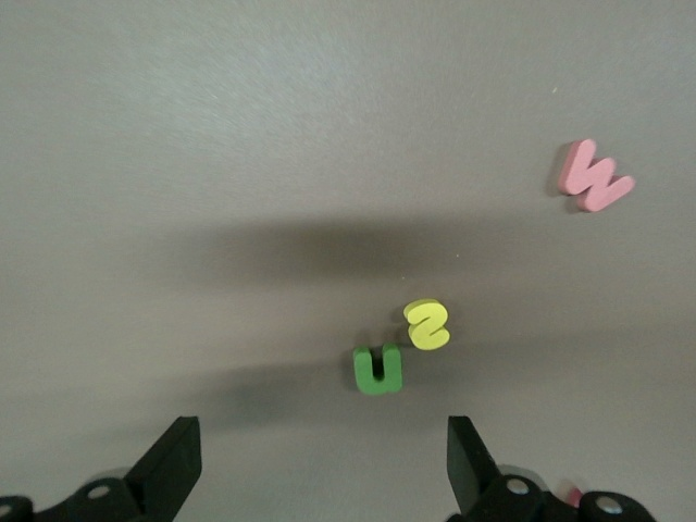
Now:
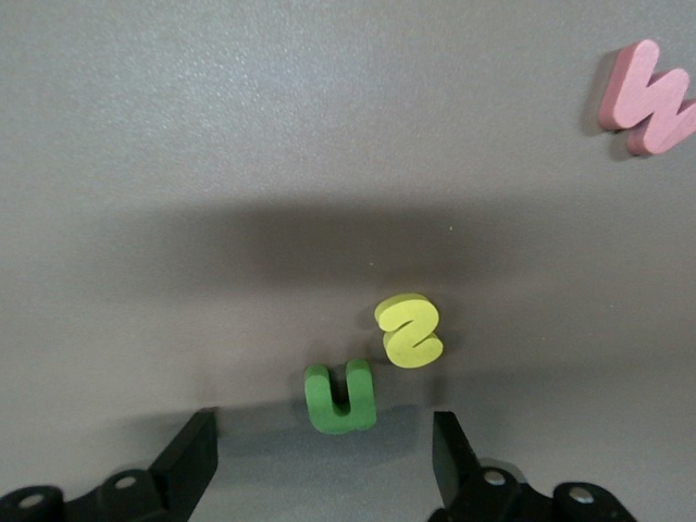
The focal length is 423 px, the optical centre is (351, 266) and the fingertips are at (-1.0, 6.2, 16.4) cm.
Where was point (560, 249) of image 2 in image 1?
[531, 271]
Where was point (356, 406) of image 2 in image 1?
[388, 375]
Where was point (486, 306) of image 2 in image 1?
[480, 308]
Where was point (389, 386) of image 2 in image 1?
[412, 362]
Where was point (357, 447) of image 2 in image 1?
[389, 404]
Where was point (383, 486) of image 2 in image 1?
[406, 434]
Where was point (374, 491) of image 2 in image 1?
[400, 437]
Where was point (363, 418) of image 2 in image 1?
[393, 383]
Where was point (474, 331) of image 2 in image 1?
[472, 325]
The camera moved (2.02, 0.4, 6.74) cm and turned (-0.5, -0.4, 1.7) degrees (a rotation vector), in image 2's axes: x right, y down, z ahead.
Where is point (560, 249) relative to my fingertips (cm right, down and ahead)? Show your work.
In image 1: (531, 271)
Lens distortion: small
With the camera's turn undone = (531, 271) rotated by (0.5, 0.4, -1.7) degrees = (535, 262)
Shift in x = 535 - 560 = -25 px
Pixels from centre = 535 - 351 = 184 px
Depth = (focal length × move right - pixels from centre × move ahead) / shift = (423 × 2.02 - 184 × 6.74) / (-25) = (854.46 - 1240.16) / (-25) = -385.7 / (-25) = 15.4 cm
Right of the camera = (x - centre x) × depth / focal length = (560 - 351) × 15.4 / 423 = 7.6 cm
Down from the camera = (y - centre y) × depth / focal length = (249 - 266) × 15.4 / 423 = -0.6 cm
Offset = (right, down, depth) - fingertips = (7.6, -0.6, 15.4) - (-1.0, 6.2, 16.4) = (8.6, -6.8, -1.0) cm
Between the fingers? no
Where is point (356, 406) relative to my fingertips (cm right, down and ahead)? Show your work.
In image 1: (388, 375)
Lens distortion: small
With the camera's turn undone = (388, 375) rotated by (0.5, 0.4, -1.7) degrees = (394, 370)
Shift in x = 394 - 356 = 38 px
Pixels from centre = 394 - 351 = 43 px
Depth = (focal length × move right - pixels from centre × move ahead) / shift = (423 × 2.02 - 43 × 6.74) / 38 = (854.46 - 289.82) / 38 = 564.64 / 38 = 14.9 cm
Right of the camera = (x - centre x) × depth / focal length = (356 - 351) × 14.9 / 423 = 0.2 cm
Down from the camera = (y - centre y) × depth / focal length = (406 - 266) × 14.9 / 423 = 4.9 cm
Offset = (right, down, depth) - fingertips = (0.2, 4.9, 14.9) - (-1.0, 6.2, 16.4) = (1.2, -1.3, -1.5) cm
Between the fingers? maybe
